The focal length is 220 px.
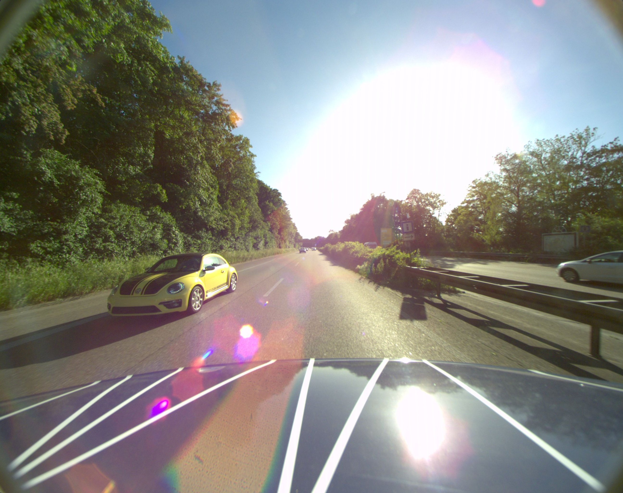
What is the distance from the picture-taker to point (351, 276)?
11796 mm

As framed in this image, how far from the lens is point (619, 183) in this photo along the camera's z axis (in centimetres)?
2685

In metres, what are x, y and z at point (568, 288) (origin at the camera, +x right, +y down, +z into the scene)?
(10.67, 1.63, 9.13)

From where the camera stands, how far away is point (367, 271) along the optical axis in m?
12.6

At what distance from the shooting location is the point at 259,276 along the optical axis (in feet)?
42.9

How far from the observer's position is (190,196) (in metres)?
20.0

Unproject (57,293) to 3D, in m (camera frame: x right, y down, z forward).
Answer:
(-8.28, 1.44, 7.08)

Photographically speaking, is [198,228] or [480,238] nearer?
[198,228]

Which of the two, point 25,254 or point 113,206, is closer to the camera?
point 25,254

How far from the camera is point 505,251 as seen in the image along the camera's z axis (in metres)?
22.8

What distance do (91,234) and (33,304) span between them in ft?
20.4

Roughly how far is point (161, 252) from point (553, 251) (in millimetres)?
30683

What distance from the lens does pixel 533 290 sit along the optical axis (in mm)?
8886

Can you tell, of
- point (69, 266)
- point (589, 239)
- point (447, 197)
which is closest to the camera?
point (69, 266)

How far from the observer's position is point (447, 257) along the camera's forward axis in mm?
29382

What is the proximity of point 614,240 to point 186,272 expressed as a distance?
27.7 m

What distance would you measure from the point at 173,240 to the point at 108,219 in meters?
4.14

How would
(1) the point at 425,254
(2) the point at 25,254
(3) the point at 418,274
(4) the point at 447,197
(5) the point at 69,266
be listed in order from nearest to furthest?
1. (3) the point at 418,274
2. (2) the point at 25,254
3. (5) the point at 69,266
4. (1) the point at 425,254
5. (4) the point at 447,197

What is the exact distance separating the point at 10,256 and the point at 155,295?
31.5ft

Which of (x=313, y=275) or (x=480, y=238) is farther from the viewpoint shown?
(x=480, y=238)

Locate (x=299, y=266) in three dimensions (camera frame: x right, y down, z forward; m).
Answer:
(-1.13, 1.51, 18.42)

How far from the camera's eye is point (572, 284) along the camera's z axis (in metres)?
9.64

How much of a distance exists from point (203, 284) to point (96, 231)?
10.4 metres
